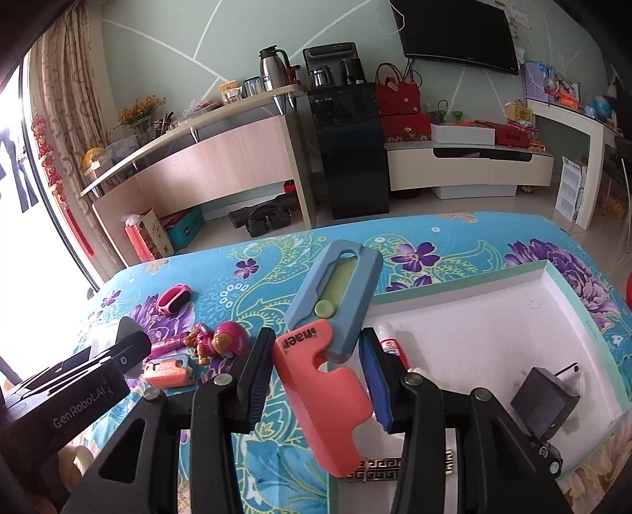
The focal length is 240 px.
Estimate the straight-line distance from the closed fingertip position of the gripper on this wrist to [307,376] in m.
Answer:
0.03

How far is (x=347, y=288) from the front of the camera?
4.92 inches

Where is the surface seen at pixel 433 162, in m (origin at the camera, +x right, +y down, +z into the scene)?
(0.640, -0.587, 1.094)

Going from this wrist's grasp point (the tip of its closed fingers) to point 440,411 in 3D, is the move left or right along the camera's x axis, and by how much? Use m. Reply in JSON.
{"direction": "right", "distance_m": 0.038}

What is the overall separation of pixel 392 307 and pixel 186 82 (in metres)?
1.83

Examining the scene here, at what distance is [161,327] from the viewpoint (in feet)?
1.02

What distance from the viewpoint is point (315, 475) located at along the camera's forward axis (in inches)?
5.58

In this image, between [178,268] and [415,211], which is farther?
[415,211]

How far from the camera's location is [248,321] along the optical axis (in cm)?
28.9

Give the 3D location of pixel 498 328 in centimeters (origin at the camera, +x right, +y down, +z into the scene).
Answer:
(19.4, 5.9, 19.7)

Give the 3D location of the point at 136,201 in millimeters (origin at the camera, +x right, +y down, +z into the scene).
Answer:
(-1247, -493, 1302)

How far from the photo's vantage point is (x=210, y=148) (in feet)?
4.01

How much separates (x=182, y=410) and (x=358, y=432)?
0.506 ft

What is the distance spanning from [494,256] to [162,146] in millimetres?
1953

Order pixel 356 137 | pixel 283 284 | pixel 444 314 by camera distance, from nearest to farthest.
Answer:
pixel 444 314
pixel 283 284
pixel 356 137

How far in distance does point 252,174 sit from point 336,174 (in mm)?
527

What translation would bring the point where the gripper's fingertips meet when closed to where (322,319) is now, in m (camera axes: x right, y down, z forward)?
(0.003, -0.014, -0.016)

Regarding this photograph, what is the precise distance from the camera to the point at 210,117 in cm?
74.0

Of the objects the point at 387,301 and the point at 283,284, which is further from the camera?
the point at 283,284

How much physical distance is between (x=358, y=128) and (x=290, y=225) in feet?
2.09

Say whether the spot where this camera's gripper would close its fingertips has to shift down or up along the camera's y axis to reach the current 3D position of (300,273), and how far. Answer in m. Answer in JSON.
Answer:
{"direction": "up", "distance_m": 0.034}

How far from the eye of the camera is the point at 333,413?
0.09 meters

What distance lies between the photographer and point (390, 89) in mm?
1032

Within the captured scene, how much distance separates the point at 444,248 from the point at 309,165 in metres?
1.16

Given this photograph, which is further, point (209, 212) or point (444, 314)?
point (209, 212)

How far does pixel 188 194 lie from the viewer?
1.42 m

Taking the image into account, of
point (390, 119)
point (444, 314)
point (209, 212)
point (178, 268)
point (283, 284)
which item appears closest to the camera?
point (444, 314)
